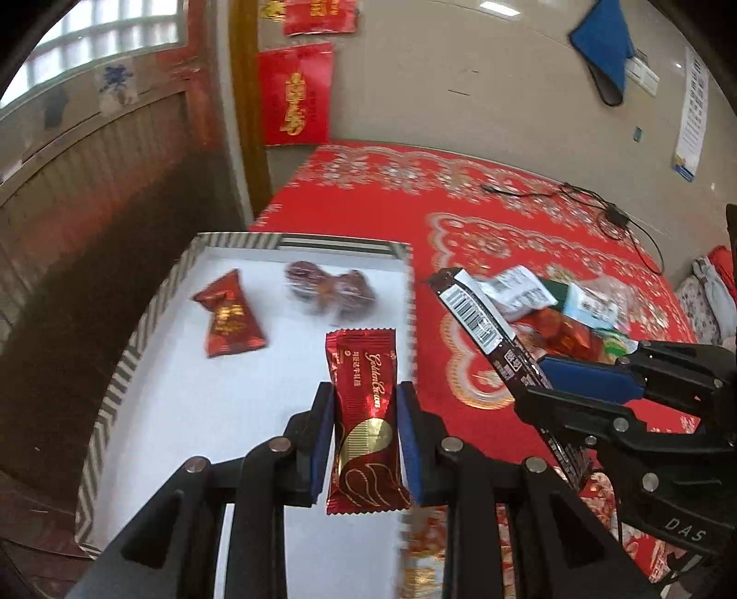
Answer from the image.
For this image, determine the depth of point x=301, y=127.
53.9 centimeters
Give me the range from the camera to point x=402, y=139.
57.4 centimeters
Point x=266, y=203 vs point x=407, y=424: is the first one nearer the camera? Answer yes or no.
no
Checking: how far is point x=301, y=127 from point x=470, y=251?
50.4 centimeters
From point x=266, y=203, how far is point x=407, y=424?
75.6 centimeters
